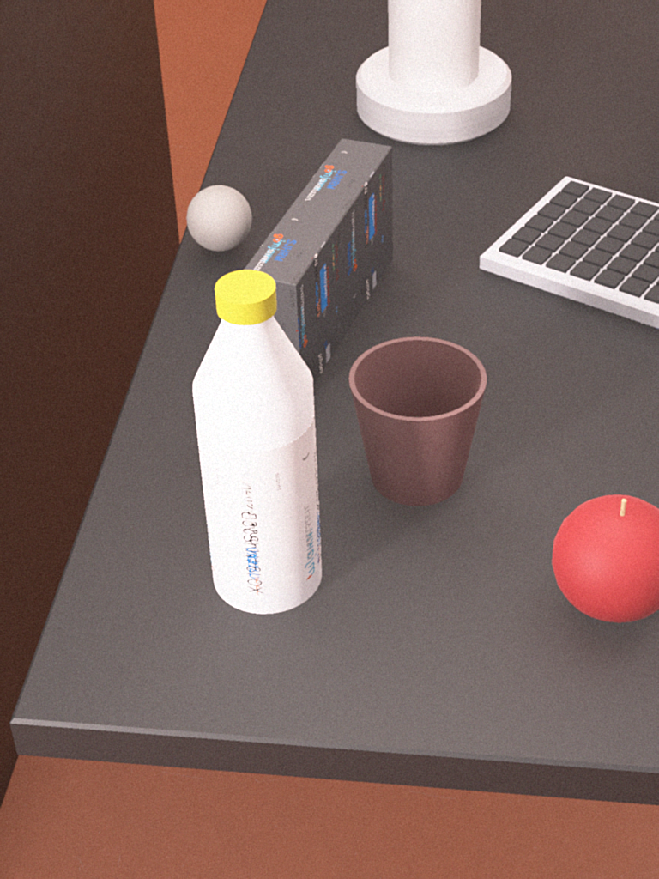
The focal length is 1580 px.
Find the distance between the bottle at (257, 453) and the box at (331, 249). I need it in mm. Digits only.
249
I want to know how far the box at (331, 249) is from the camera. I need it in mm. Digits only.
1019
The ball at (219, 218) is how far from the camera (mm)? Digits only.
1139
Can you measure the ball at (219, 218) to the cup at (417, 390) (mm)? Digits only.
252
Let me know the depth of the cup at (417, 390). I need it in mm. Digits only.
969
